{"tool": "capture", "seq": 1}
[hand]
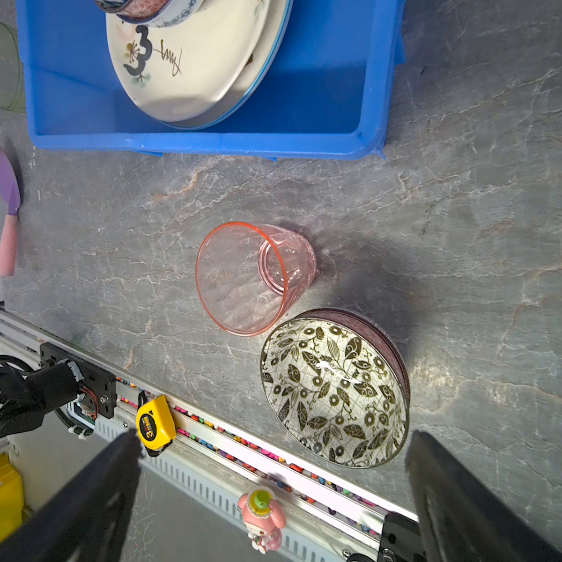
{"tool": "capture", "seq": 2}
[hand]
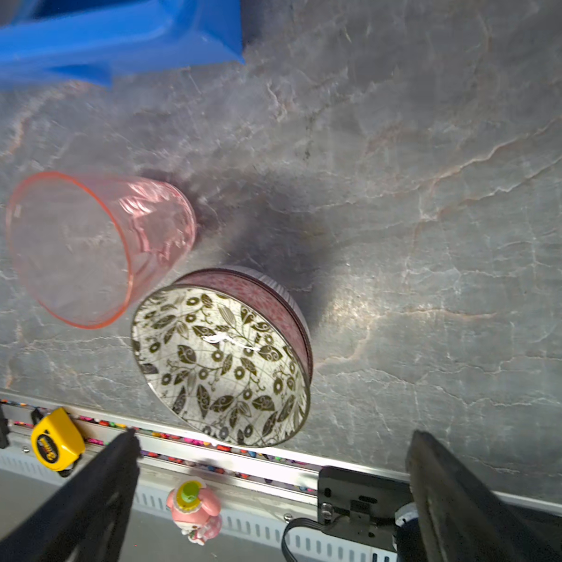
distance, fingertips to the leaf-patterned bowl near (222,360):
0.153 metres.
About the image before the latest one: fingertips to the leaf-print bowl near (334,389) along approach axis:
0.146 metres.
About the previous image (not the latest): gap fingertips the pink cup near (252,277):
0.237 metres.
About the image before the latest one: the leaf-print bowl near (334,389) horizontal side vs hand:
Right.
